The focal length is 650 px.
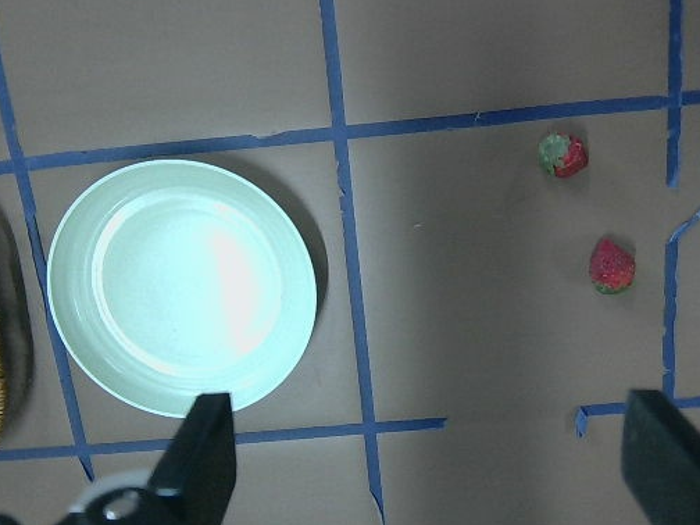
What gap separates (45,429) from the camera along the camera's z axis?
54.3cm

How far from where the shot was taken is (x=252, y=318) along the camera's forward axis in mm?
500

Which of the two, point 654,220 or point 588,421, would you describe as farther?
point 588,421

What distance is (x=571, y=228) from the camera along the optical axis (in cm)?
47.5

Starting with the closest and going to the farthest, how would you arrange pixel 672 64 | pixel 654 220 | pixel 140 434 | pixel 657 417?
1. pixel 657 417
2. pixel 672 64
3. pixel 654 220
4. pixel 140 434

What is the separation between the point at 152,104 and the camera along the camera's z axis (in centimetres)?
47.1

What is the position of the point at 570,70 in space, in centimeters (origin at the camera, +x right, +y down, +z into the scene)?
(15.4, -13.5, 44.6)

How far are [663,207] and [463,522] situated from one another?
0.30m

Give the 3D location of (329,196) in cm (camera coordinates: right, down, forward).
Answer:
(-1.5, -4.9, 48.0)

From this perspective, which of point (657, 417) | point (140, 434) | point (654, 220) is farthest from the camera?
point (140, 434)

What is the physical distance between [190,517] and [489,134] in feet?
1.29

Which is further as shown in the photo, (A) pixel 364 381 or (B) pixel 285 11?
(A) pixel 364 381

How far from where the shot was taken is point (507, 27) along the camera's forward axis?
1.450ft

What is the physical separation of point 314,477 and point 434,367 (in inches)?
5.41

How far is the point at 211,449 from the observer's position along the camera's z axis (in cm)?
12.8

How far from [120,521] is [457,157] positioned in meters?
0.40

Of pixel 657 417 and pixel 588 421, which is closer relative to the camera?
pixel 657 417

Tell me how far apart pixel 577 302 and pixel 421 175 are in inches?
6.06

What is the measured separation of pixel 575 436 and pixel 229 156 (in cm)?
34.8

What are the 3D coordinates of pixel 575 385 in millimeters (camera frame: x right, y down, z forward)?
(178, 97, 506)

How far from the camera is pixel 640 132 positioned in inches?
17.89

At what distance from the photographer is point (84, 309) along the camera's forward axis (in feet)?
1.64

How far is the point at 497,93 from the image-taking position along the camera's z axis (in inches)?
17.86
